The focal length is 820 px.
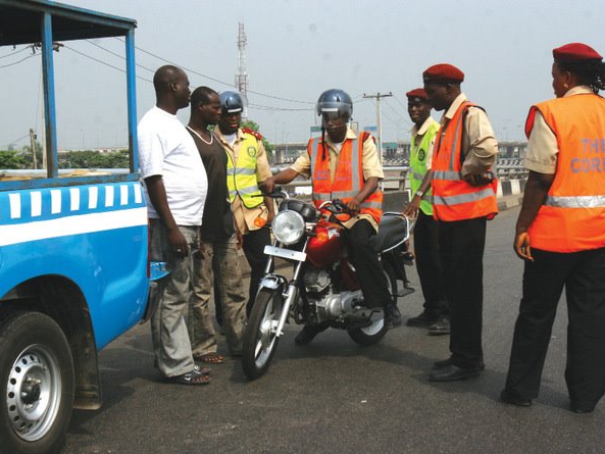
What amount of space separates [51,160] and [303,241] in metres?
2.08

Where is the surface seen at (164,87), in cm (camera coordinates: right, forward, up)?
(-86, 516, 87)

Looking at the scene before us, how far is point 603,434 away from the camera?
4.19m

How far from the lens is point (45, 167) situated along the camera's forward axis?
3989 mm

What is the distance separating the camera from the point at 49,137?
158 inches

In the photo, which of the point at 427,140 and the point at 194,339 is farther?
the point at 427,140

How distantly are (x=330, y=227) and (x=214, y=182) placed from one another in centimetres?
87

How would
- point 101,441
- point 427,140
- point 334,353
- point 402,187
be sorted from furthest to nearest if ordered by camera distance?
1. point 402,187
2. point 427,140
3. point 334,353
4. point 101,441

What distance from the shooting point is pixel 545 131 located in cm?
443

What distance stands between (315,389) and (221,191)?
61.4 inches

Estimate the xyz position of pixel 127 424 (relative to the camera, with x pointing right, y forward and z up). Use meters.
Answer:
(-0.94, 4.42, -1.06)

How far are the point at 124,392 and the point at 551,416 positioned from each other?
8.25 ft

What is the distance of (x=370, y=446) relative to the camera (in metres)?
4.06

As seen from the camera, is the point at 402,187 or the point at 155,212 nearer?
the point at 155,212

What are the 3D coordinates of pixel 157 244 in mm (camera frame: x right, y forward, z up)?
(-905, 5153, -108)

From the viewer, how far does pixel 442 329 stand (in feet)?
22.0

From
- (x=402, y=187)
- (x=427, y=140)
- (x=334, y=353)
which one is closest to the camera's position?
(x=334, y=353)

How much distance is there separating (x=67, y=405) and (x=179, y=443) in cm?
58

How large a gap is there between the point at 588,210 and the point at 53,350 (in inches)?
112

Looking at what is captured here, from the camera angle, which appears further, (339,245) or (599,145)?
(339,245)

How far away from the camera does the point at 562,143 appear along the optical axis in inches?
173

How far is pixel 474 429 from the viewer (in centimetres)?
430

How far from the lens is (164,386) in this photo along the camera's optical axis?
17.1 feet
